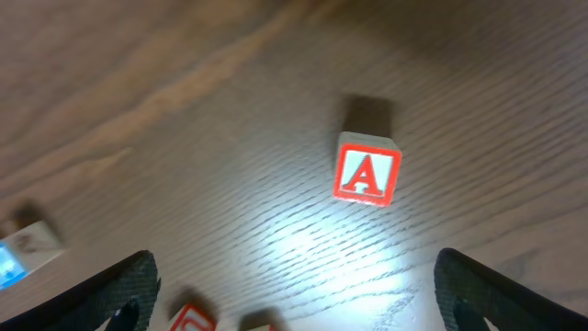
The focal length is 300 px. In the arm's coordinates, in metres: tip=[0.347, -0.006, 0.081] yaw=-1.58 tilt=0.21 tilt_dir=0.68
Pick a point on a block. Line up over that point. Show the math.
Block: at (370, 154)
Going straight down, the gripper lands at: (312, 181)
Error right in the picture ≈ 0.031 m
Error up in the picture ≈ 0.025 m
Picture right, in the arm's axes = (cos(yaw), sin(yaw)) = (cos(-1.58), sin(-1.58)) = (-0.009, -1.000)
Picture up, in the arm's axes = (-sin(yaw), cos(yaw)) = (1.000, -0.009)
Move = error right × picture right + error up × picture up = 0.031 × (-0.009, -1.000) + 0.025 × (1.000, -0.009) = (0.025, -0.031) m
Target = tip + move = (0.347, -0.006) + (0.025, -0.031) = (0.372, -0.037) m
Distance to move = √(0.025² + (-0.031)²) = 0.040 m
Lined up already (within 0.02 m)? 0.040 ≥ 0.02, so no
